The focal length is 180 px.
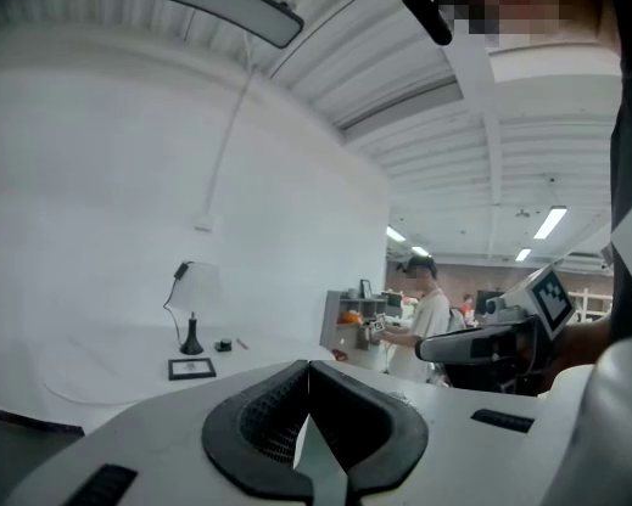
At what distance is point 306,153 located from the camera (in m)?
1.36

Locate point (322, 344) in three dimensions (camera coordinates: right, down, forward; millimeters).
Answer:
(59, 767, 1420)

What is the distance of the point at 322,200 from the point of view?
4.821 ft

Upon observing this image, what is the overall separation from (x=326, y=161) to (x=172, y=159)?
1159 millimetres

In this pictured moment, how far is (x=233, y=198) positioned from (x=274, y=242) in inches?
14.69

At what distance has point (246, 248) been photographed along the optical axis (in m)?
1.04

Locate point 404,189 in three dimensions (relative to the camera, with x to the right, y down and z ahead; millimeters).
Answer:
(1265, -924, 2475)

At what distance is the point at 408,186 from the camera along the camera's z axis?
241.0 centimetres

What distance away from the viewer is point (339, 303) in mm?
1417

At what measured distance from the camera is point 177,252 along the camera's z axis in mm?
785

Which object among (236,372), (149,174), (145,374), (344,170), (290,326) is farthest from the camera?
(344,170)

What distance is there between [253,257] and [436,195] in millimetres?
2661

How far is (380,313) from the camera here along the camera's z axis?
6.308ft

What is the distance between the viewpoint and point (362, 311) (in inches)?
70.83

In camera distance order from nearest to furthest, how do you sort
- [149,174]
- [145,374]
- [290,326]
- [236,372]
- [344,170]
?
[145,374]
[236,372]
[149,174]
[290,326]
[344,170]

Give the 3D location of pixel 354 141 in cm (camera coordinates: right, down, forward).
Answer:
(36.6, -103.0, 157.8)

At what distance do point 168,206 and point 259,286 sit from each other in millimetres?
688

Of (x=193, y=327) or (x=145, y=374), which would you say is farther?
(x=193, y=327)

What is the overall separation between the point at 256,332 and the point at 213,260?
0.48 metres

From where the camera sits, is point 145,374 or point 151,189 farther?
point 151,189

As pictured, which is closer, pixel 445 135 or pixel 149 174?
pixel 149 174

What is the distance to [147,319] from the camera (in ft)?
2.17

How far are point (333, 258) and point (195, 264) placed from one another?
1128mm
